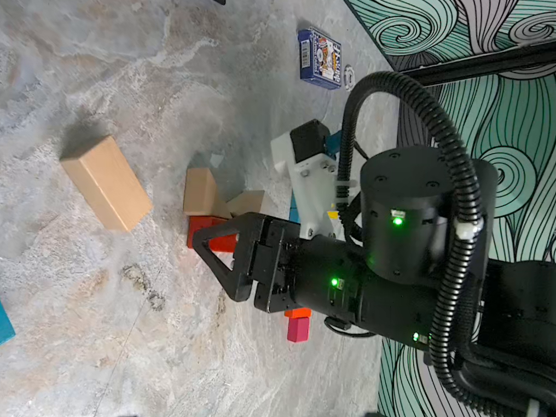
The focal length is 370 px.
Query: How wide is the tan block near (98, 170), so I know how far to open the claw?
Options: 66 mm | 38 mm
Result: 38 mm
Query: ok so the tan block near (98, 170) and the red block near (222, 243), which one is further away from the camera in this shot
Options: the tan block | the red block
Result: the red block
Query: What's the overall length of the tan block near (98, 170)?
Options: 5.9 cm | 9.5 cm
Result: 5.9 cm
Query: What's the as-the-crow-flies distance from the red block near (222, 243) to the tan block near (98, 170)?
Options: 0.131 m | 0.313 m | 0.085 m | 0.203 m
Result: 0.131 m
